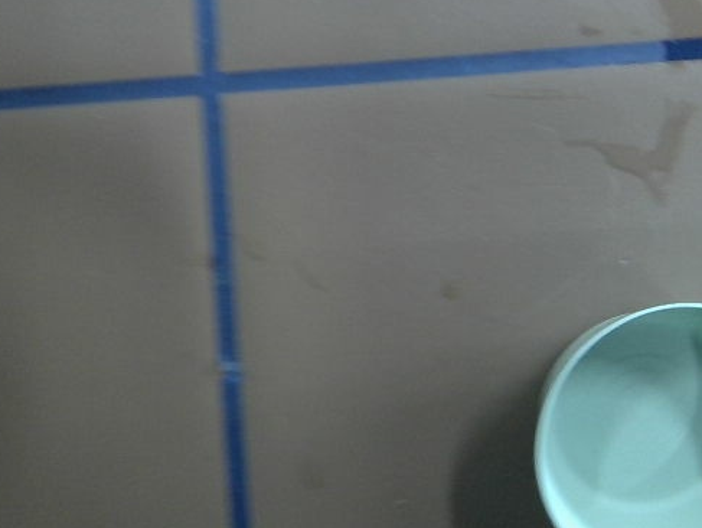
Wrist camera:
The estimated depth of the spot at pixel (152, 449) from the camera is 0.33 m.
The spot at pixel (322, 436) lies at roughly 0.32 m from the camera.
From the lens, the spot at pixel (92, 458) is about 0.33 m away.
The camera depth at the spot at pixel (438, 476) is 0.32 m.
